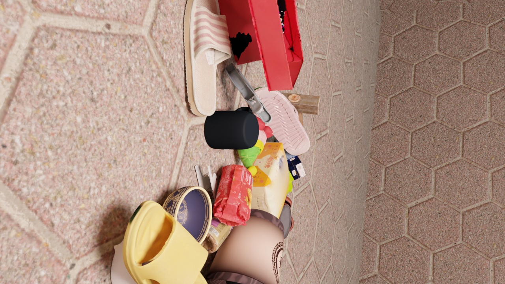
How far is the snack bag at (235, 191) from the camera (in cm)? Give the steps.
Endpoints: (241, 165), (228, 225)
True size ≈ 13.2 cm
Size in pixels = sqrt((241 - 228)^2 + (225 - 165)^2) = 61 px
Focal length ≈ 360 px
Depth = focal length * true size / size in pixels = 360 * 13.2 / 61 = 77.9 cm
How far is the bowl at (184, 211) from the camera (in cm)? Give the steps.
Endpoints: (167, 196), (207, 234)
True size ≈ 10.0 cm
Size in pixels = sqrt((207 - 167)^2 + (234 - 196)^2) = 55 px
Depth = focal length * true size / size in pixels = 360 * 10.0 / 55 = 65.5 cm
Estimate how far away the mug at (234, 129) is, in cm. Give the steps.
Endpoints: (203, 129), (259, 129)
True size ≈ 12.2 cm
Size in pixels = 259 - 203 = 56 px
Depth = focal length * true size / size in pixels = 360 * 12.2 / 56 = 78.4 cm
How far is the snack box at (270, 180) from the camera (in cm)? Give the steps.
Endpoints: (277, 142), (273, 215)
True size ≈ 19.5 cm
Size in pixels = sqrt((277 - 273)^2 + (215 - 142)^2) = 73 px
Depth = focal length * true size / size in pixels = 360 * 19.5 / 73 = 96.2 cm
